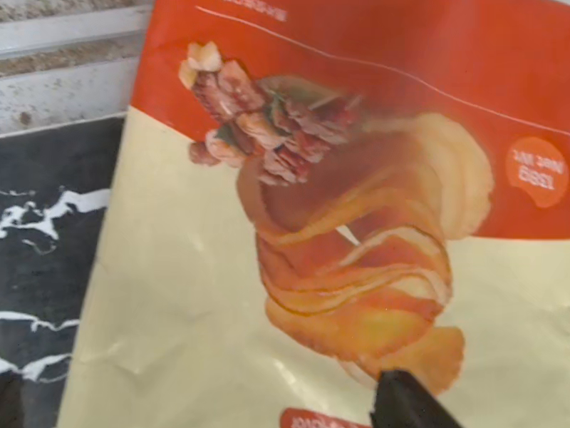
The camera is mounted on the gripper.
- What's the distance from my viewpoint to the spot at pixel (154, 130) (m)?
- around 0.147 metres
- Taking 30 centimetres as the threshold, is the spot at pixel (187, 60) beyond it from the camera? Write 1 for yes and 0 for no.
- 0
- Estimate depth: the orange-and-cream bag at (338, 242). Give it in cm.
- around 17.6 centimetres
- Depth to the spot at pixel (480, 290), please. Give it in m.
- around 0.201 metres
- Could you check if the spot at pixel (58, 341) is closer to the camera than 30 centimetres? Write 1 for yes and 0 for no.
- 1
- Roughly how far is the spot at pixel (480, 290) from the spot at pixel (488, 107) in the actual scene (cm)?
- around 6.7 centimetres
